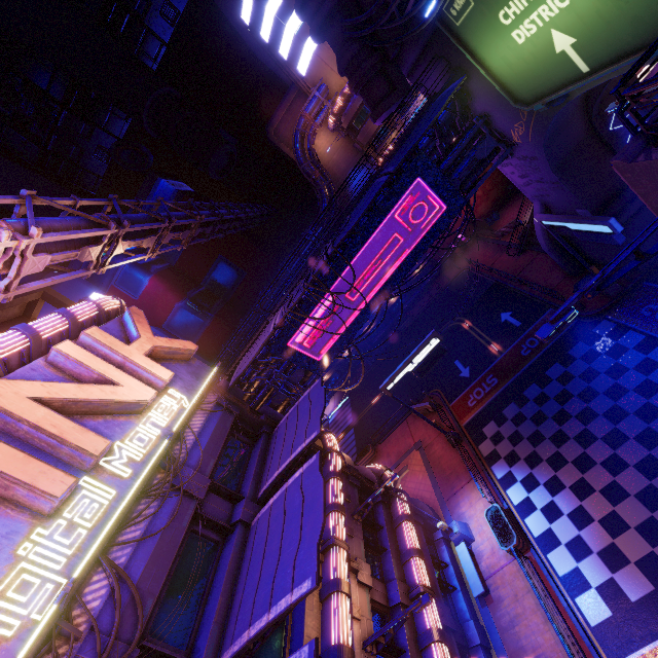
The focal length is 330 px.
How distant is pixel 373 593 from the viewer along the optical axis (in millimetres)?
13586

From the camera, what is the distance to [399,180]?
17.3 m

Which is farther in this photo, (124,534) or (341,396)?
(341,396)

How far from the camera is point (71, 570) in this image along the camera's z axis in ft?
23.4

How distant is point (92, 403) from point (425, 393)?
2466cm

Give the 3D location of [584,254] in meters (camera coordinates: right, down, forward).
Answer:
(17.72, -5.17, 22.81)

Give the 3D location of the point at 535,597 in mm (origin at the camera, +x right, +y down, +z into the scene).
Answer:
(9061, 11817, 14461)

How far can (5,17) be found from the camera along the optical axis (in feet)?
146

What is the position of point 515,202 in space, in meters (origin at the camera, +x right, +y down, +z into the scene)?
(21.45, -14.59, 37.81)

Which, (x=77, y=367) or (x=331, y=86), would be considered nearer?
(x=77, y=367)

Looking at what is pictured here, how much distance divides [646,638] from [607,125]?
22.3 m

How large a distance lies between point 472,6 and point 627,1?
5.13 metres

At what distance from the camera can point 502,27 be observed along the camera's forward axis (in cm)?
1123

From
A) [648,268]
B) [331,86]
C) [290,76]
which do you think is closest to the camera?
[648,268]

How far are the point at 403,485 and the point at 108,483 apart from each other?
21.8 metres

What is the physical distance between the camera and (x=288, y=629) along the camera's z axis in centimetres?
1054

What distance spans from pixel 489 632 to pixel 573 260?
882 inches

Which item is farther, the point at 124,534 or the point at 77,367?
the point at 77,367

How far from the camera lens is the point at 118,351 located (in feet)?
39.5

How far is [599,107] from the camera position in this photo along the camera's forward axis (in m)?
16.7

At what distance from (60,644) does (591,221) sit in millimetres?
22161

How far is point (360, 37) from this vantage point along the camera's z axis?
16656mm

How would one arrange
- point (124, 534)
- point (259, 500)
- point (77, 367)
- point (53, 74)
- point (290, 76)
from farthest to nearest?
point (53, 74), point (290, 76), point (259, 500), point (77, 367), point (124, 534)
